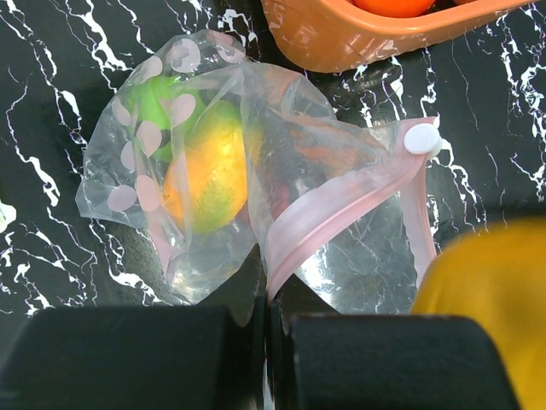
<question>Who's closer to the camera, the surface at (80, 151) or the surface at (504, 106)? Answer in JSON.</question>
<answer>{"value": "surface at (80, 151)"}</answer>
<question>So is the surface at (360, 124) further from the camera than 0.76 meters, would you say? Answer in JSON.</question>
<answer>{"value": false}</answer>
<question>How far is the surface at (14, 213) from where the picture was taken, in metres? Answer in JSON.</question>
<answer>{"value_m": 0.330}</answer>
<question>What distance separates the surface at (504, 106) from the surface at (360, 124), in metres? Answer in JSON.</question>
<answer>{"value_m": 0.189}</answer>
